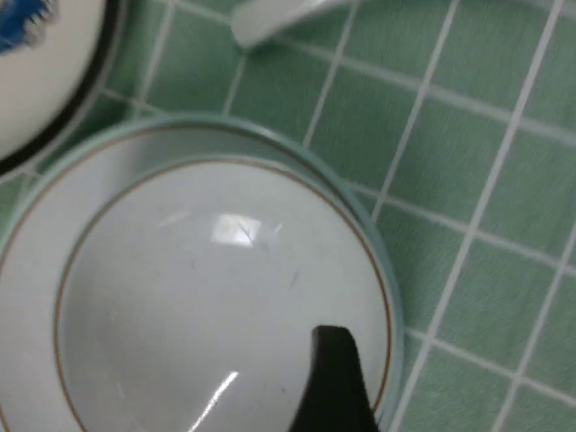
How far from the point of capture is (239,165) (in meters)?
0.227

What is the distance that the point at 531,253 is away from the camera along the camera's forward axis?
9.42 inches

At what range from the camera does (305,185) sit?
0.218 m

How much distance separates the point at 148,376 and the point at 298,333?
66 millimetres

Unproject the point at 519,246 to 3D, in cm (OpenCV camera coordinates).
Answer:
(9.2, 1.2, 24.0)

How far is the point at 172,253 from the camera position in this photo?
242 mm

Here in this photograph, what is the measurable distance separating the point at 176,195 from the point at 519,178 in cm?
13.7

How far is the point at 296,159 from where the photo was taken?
23.1cm

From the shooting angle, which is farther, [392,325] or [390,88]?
[390,88]

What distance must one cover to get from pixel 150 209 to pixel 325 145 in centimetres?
7.8

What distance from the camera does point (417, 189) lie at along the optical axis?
242mm

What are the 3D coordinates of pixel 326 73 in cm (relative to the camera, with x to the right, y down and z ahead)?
(1.6, -5.8, 24.2)

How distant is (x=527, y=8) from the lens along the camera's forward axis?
0.234 metres

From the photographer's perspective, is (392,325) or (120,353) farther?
(120,353)

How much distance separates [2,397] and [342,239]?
154 millimetres

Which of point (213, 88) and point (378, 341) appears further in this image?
point (213, 88)

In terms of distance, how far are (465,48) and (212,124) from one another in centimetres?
10.4

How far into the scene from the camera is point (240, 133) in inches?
9.01

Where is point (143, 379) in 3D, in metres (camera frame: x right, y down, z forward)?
(-0.061, 0.069, 0.242)

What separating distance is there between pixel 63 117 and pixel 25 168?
0.123ft

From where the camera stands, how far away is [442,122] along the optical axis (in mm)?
240
